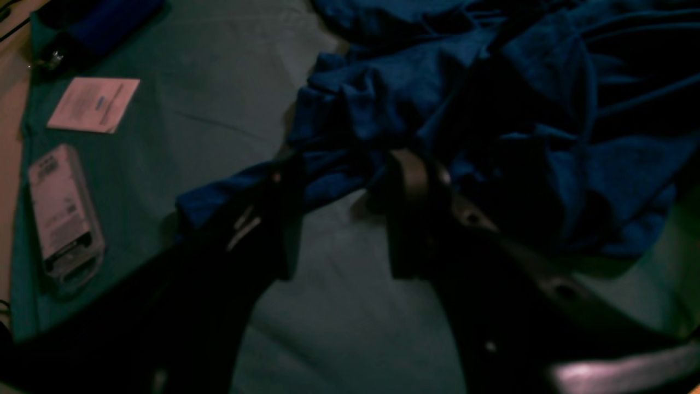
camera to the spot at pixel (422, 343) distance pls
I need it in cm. 19.7
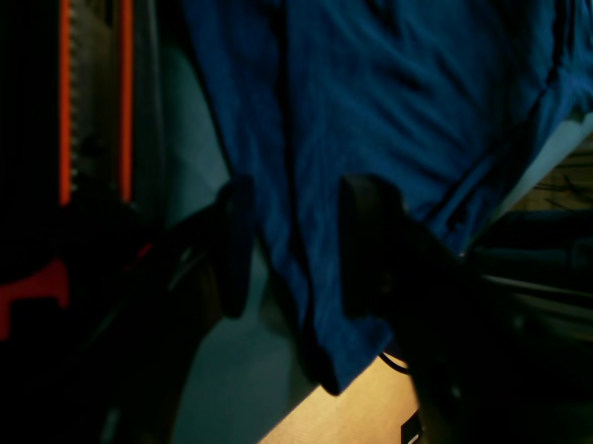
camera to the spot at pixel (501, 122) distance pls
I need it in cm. 29.2
